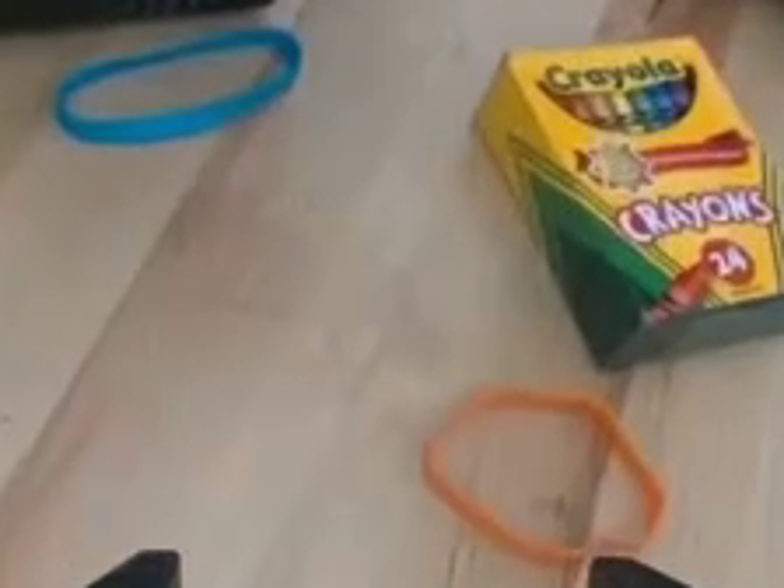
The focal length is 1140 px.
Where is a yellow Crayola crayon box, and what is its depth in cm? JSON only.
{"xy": [694, 267], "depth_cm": 31.5}
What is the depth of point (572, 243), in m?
0.325
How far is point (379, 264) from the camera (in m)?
0.327
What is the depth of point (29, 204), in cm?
31.1
